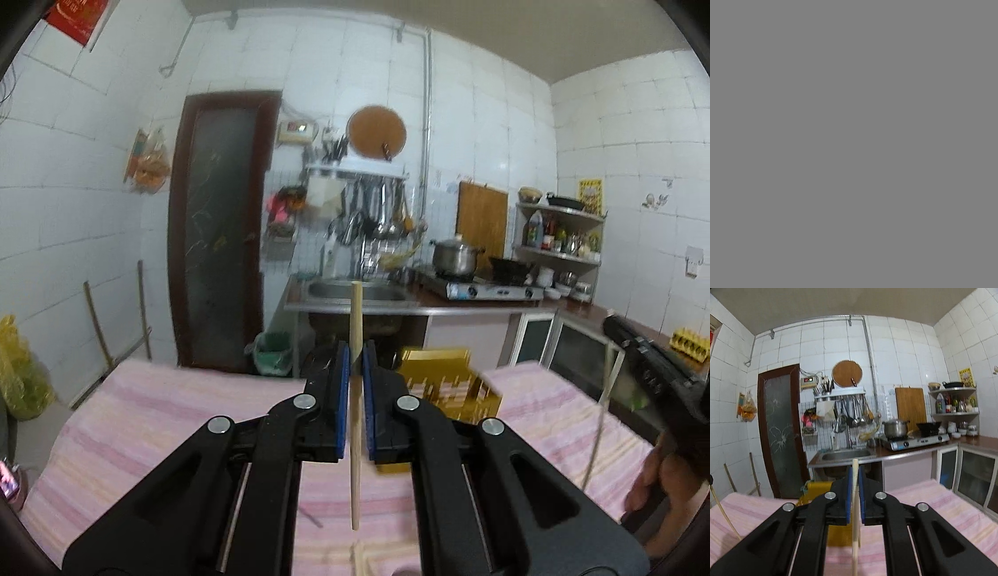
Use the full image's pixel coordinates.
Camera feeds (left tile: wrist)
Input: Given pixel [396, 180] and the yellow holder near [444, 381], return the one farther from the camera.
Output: Pixel [396, 180]
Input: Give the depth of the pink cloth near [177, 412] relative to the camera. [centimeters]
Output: 35.3 centimeters
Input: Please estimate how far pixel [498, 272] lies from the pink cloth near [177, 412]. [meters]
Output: 1.636 meters
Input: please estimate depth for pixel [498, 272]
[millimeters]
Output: 1481 millimeters
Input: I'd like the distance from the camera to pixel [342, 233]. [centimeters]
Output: 150.7 centimeters
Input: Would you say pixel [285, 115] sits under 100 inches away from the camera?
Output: Yes
